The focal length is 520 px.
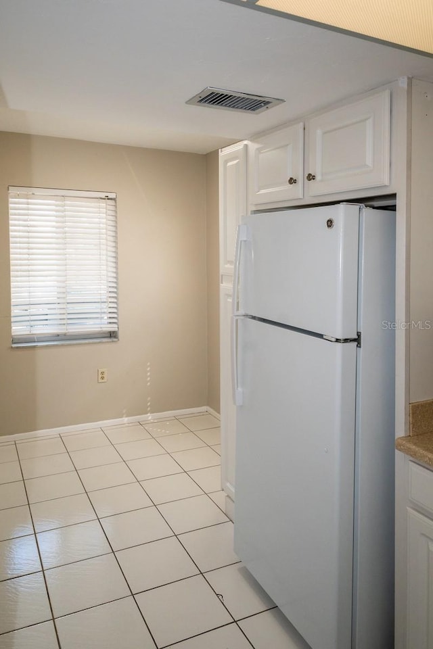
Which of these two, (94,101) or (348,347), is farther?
(94,101)

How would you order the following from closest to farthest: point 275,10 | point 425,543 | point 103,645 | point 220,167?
point 275,10 → point 425,543 → point 103,645 → point 220,167

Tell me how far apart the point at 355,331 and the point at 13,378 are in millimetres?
3196

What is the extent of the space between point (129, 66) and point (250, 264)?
912mm

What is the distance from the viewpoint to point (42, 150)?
409 cm

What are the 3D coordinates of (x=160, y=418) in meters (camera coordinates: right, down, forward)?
(-0.52, 0.86, 4.77)

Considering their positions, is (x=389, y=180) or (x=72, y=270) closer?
(x=389, y=180)

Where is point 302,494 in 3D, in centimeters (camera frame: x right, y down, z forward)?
(32, 63, 194)

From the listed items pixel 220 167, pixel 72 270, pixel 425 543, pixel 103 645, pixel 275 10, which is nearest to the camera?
pixel 275 10

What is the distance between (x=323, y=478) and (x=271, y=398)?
405mm

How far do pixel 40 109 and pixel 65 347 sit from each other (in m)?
2.43

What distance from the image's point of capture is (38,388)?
4.23m

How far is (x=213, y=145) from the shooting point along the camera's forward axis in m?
4.33

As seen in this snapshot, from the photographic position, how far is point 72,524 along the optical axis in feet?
9.44

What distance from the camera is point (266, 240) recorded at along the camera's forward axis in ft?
6.97

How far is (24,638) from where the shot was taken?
2.04 meters

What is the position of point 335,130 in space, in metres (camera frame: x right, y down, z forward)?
(0.45, -0.74, 1.98)

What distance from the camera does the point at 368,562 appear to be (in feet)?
5.99

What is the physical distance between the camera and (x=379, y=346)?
1773 millimetres

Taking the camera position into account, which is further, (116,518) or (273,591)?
(116,518)

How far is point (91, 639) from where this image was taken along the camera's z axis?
2035 millimetres

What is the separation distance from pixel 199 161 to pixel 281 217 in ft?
9.68

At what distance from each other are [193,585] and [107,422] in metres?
2.35
